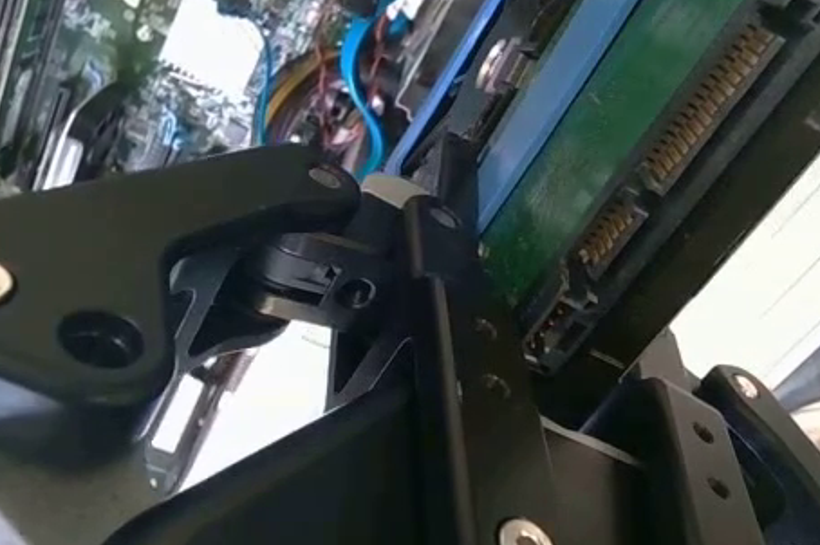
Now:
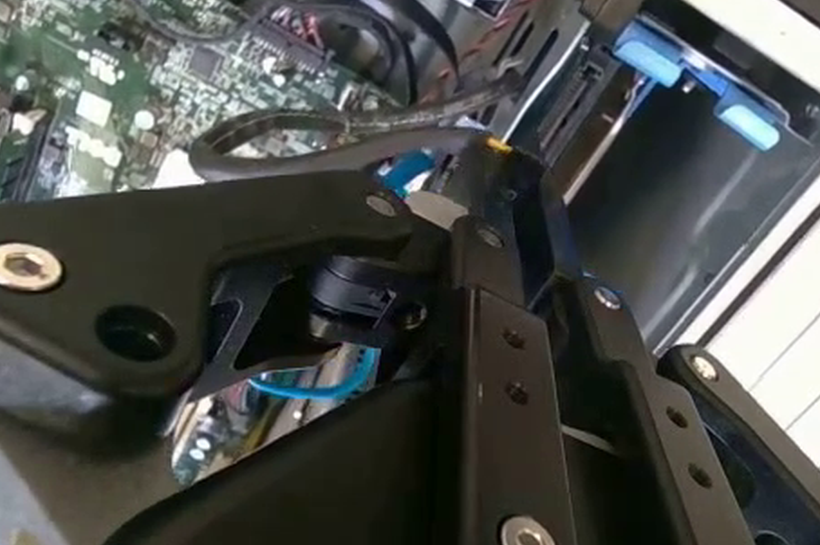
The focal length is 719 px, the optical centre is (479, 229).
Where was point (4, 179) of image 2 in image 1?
[37, 13]
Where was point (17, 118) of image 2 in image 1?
out of view
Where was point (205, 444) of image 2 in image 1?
hidden
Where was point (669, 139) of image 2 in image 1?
out of view
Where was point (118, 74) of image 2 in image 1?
out of view
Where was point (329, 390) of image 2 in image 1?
hidden
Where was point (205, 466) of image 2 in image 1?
hidden
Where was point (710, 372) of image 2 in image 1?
on the gripper
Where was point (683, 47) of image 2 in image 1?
out of view
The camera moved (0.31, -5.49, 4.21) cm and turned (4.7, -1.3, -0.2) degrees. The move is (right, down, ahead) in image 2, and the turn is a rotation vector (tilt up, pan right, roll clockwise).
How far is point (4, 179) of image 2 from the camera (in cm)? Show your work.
In image 1: (37, 13)
Lens distortion: small
Without the rotation = (37, 13) rotated by (-4.7, 1.3, 0.2) degrees = (69, 77)
Disparity in y = 77 - 179 = -102 px
Pixels from centre = 77 - 229 = -152 px
Depth = (focal length * move down - pixels from centre * move ahead) / disparity = (719 * (-5.49) - (-152) * 4.21) / (-102) = (-3947.31 - (-639.92)) / (-102) = -3307.39 / (-102) = 32.4 cm
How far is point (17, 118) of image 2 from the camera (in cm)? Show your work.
In image 1: out of view, so can't triangulate
Estimated depth: about 30.6 cm
